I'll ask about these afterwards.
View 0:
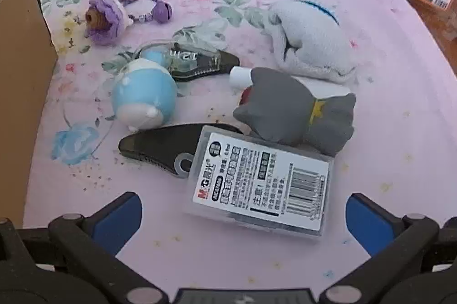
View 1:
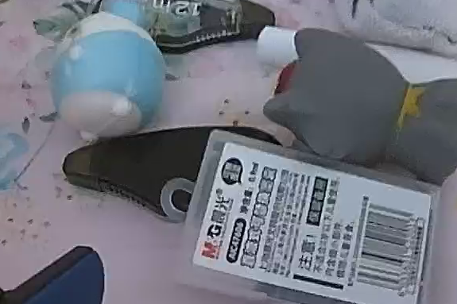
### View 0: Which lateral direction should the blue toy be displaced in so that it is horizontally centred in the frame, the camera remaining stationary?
Right.

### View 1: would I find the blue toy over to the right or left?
Left.

